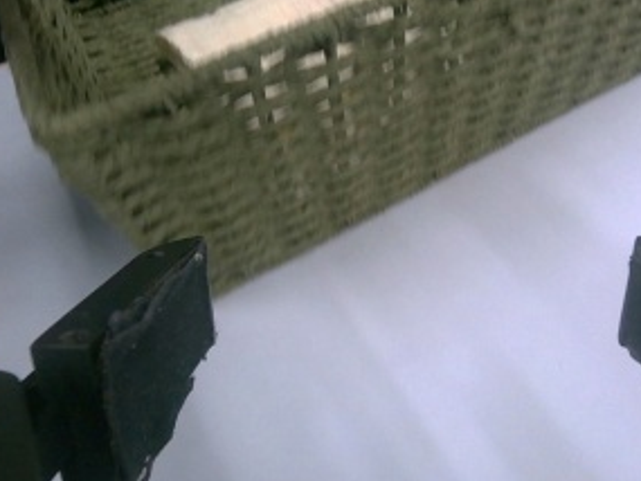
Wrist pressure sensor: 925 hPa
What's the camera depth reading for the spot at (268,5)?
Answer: 31.4 cm from the camera.
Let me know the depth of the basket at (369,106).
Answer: Roughly 18.5 cm from the viewpoint.
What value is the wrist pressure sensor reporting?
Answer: The wrist pressure sensor reads 925 hPa.
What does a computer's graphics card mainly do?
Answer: It mainly processes and produces the images shown on the screen.
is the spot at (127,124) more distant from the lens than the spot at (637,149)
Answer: No
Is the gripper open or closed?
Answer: It is open.
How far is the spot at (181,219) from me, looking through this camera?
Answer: Roughly 18.2 cm.
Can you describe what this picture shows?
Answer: A green woven basket with a cream-coloured item inside sits on a white surface, with dark gripper fingers at the left and right edges.
